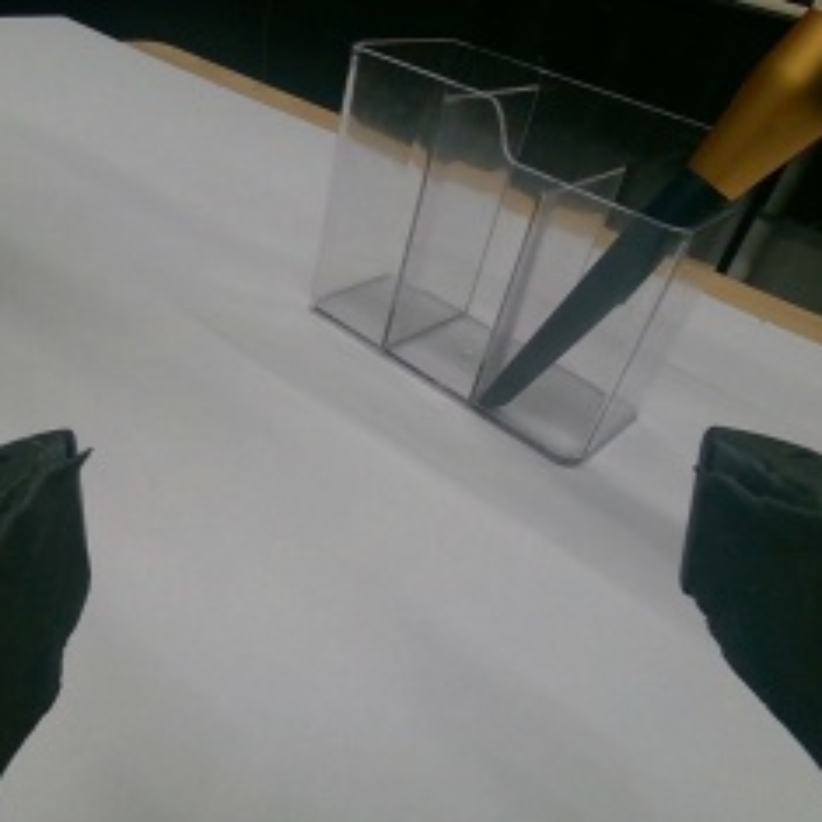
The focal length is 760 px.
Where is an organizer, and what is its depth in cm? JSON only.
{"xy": [501, 166], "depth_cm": 23.0}
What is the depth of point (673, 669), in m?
0.196
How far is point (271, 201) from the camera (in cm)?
40.4
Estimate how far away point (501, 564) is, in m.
0.217
